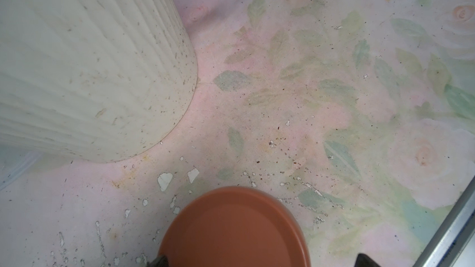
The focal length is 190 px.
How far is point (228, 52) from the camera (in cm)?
26.0
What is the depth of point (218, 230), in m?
0.105
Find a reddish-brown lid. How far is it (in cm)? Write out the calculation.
Position in the image: (234, 246)
Endpoints: (160, 246), (306, 246)
Size in pixels = 306 - 160 = 146 px
Physical size ≈ 7.8 cm
Distance = focal length × physical size / size in pixels = 190 × 7.8 / 146 = 10.2 cm
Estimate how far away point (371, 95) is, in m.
0.227
